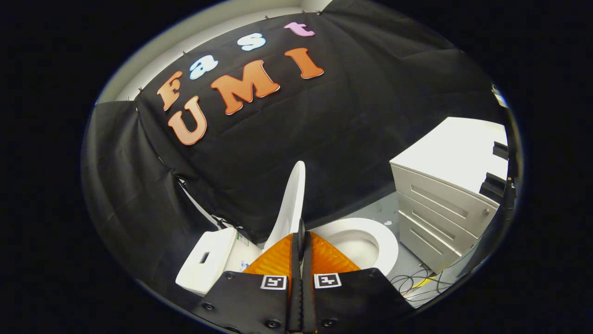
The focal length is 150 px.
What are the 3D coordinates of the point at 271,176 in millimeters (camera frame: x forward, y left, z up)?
(1052, 207, -58)

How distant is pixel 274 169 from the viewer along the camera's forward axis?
1.036m

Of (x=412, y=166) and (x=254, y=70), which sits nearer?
(x=412, y=166)

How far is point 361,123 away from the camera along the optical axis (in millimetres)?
984

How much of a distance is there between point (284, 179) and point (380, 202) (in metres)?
0.963

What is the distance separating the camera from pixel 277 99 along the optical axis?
2.771ft

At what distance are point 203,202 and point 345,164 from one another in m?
1.275

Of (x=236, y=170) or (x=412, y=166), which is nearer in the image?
(x=412, y=166)

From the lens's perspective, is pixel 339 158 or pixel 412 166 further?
pixel 339 158

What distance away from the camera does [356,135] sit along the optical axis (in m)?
1.017

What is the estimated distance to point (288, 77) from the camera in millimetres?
795

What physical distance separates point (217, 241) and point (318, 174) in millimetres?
843

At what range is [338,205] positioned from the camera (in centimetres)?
127.6

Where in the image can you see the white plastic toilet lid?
[291,204]

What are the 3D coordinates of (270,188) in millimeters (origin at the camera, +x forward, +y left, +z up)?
(1098, 224, -168)

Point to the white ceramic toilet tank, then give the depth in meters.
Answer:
(209,260), 0.373 meters

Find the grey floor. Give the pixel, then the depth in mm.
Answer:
(380, 208), 1198 mm

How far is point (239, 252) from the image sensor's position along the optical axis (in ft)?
1.638

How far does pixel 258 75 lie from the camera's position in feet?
2.465

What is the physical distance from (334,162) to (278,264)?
103.5 cm
